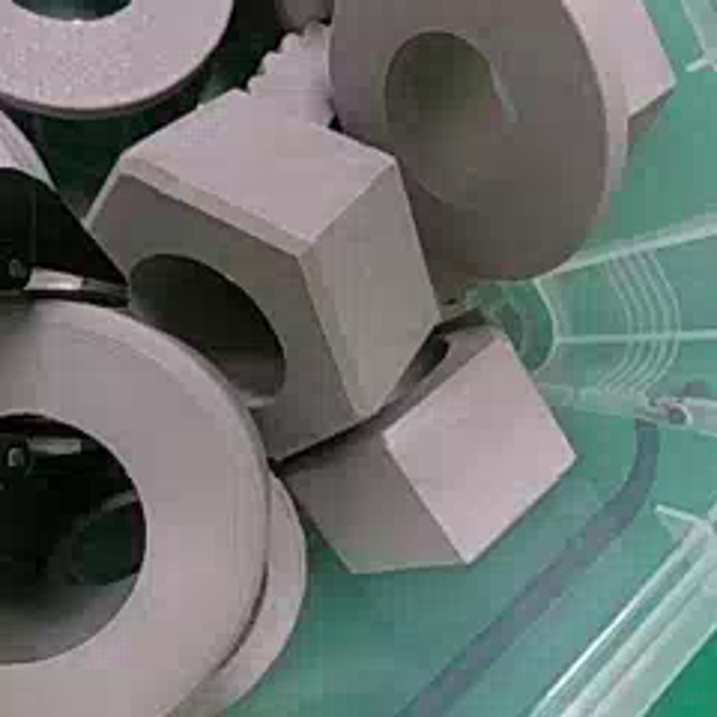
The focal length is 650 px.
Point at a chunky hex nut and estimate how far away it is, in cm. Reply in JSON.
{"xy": [252, 219], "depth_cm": 14.1}
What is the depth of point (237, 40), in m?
0.23
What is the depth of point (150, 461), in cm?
13.4
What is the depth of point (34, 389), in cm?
13.1
